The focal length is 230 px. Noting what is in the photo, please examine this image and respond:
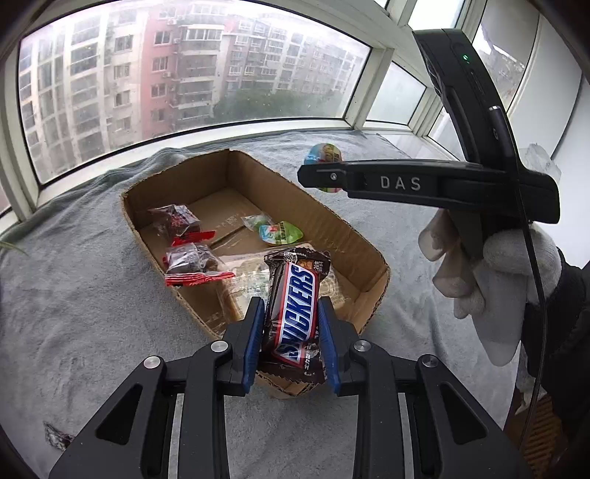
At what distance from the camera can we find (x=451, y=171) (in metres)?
0.075

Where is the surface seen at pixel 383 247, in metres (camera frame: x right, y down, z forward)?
(0.144, 0.005, 0.332)

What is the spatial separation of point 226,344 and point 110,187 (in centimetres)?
35.3

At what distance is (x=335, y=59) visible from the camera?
45.2cm

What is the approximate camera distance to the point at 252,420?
0.494ft

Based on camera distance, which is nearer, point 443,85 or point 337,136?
point 443,85

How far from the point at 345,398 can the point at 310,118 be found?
658mm

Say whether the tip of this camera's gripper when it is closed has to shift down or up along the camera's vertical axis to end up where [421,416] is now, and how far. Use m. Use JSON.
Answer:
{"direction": "down", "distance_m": 0.019}

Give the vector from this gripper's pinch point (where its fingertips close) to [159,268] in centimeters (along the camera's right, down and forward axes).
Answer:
(-10.1, -1.6, 2.4)

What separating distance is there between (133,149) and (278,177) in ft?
0.939

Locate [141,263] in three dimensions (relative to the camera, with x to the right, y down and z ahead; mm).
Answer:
(-169, 21, 215)

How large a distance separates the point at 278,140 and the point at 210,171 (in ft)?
0.820

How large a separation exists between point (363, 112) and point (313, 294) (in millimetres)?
734

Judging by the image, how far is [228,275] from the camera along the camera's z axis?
17.6 cm

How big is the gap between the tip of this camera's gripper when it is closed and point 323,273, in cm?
2.7

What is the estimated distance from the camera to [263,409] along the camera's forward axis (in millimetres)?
159

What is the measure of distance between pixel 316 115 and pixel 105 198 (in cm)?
58.1

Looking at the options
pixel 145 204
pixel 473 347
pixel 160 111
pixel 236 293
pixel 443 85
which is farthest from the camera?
pixel 160 111

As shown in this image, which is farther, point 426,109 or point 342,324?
point 426,109

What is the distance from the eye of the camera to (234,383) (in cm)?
6.3

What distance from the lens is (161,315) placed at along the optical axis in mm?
188

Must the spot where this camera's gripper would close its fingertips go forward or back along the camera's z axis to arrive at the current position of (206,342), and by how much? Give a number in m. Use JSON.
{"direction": "forward", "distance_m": 0.055}

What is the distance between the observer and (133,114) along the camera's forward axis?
0.272 meters

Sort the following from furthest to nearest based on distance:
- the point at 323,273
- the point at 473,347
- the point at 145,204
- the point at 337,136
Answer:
the point at 337,136 → the point at 473,347 → the point at 145,204 → the point at 323,273

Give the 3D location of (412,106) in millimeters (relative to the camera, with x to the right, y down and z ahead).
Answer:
(664, -756, 939)

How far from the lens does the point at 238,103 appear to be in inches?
16.13

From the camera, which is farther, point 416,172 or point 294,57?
point 294,57
